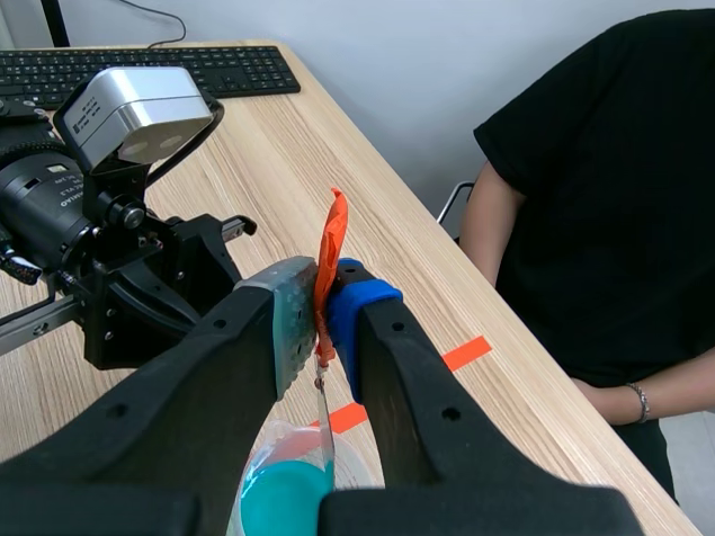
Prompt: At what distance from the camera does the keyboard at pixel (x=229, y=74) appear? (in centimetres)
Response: ~68.8 centimetres

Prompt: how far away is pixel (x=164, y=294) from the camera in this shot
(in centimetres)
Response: ~19.5 centimetres

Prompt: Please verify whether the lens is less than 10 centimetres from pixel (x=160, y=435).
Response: yes

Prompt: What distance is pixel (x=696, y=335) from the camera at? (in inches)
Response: ~23.5 inches

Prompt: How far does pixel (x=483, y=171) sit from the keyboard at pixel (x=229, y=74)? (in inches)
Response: ~17.2 inches

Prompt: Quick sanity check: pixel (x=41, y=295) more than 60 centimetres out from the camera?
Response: no

